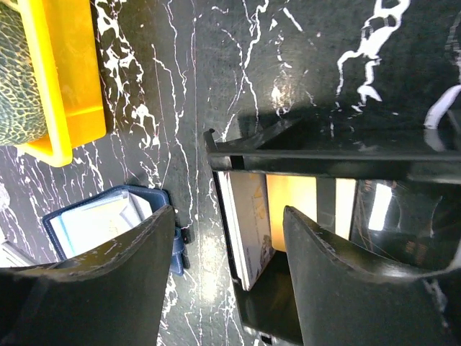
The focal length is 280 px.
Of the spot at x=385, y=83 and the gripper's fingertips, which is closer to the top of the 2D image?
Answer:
The spot at x=385, y=83.
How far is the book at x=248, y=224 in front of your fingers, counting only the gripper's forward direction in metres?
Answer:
0.013 metres.
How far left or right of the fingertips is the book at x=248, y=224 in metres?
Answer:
0.012 metres to the right.
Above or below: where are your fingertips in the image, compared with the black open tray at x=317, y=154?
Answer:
Below.
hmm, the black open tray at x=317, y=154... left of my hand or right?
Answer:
Right.
